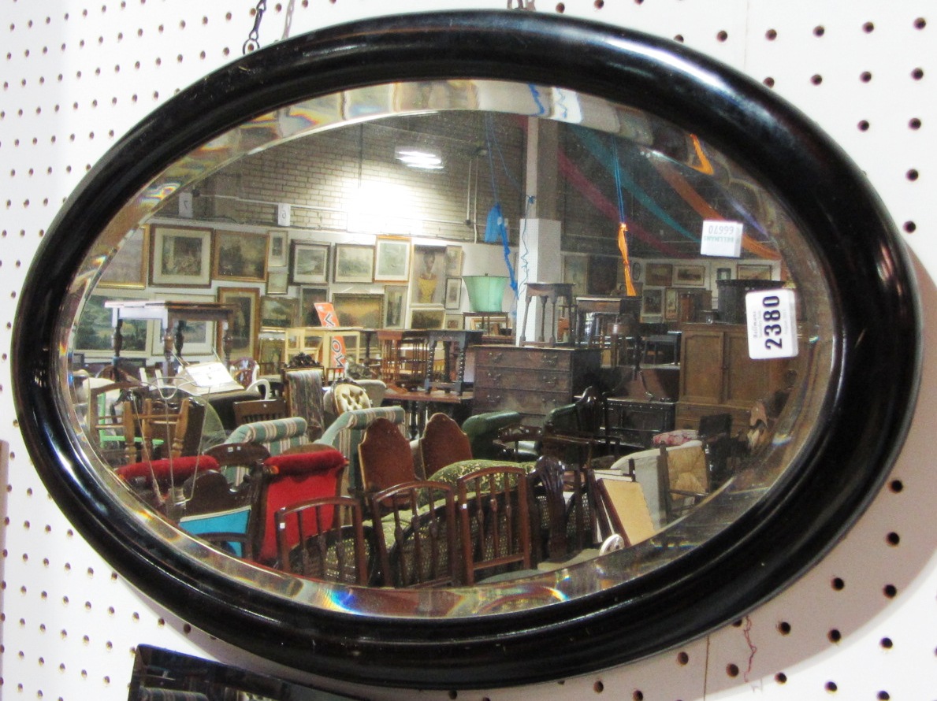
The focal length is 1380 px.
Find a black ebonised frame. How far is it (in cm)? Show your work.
Location: (616, 608)
Edges: (13, 372), (918, 327)
Size in the image = sqrt((918 - 13)^2 + (372 - 327)^2) = 906 px
Physical size ≈ 70.0 cm
Distance = focal length * physical size / size in the image = 1380 * 70.0 / 906 = 106.6 cm
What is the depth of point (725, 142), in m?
1.003
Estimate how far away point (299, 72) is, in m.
1.183
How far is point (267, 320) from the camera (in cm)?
127.3
